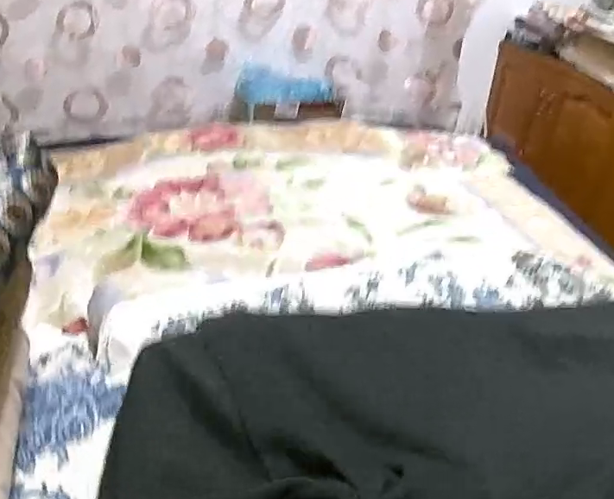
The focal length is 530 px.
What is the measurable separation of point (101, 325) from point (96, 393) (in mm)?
357

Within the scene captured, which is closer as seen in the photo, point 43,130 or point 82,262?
point 82,262

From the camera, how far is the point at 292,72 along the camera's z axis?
186.6 cm

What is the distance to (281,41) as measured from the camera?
1.802m

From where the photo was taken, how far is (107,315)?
1.732ft

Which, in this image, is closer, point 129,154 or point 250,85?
point 129,154

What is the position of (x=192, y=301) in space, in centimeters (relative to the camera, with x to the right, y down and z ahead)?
(-12.3, 5.3, 55.9)

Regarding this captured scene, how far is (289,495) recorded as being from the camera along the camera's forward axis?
5.08 inches

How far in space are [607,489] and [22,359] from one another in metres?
0.220

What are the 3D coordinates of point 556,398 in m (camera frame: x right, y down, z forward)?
(0.102, 0.057, 0.194)

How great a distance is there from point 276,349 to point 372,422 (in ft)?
0.166

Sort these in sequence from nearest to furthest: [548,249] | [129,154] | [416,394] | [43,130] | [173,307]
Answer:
[416,394] → [173,307] → [548,249] → [129,154] → [43,130]

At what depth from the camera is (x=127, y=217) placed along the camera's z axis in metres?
0.893

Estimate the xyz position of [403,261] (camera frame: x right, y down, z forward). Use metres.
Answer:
(0.115, 0.013, 0.633)

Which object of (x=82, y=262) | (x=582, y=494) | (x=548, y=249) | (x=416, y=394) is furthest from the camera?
(x=548, y=249)

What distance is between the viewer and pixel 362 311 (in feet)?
0.762

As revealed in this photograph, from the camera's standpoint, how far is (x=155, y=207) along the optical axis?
928 mm

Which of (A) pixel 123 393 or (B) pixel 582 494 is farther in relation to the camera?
(A) pixel 123 393

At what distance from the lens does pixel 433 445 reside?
165mm

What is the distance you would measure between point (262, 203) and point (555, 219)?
600 millimetres

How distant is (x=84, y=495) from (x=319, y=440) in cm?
8.2

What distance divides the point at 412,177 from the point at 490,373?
0.969 meters

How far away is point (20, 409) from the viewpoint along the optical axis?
0.550ft
